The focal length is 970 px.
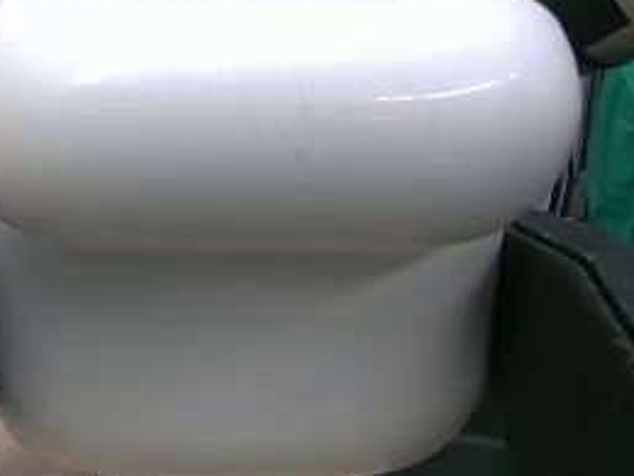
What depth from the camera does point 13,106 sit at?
71mm

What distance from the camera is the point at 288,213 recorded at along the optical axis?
77 millimetres

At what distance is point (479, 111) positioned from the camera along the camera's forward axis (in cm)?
7.6

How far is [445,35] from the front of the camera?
77 millimetres

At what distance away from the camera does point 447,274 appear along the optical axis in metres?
0.091

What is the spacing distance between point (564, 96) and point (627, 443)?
26mm

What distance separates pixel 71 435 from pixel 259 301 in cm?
2.3

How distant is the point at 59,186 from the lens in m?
0.074

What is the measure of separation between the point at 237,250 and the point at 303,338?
0.044 ft

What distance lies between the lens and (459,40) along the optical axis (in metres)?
0.077

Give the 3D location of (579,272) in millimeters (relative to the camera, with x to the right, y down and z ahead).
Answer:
(21, 3, 85)

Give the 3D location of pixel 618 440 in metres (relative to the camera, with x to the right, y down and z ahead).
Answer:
(0.021, 0.014, 0.074)

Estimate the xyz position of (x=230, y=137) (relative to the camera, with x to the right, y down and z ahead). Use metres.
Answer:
(-0.007, -0.008, 0.074)

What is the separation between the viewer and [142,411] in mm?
92

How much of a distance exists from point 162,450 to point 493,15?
1.96 inches

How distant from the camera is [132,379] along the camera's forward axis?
0.091 m
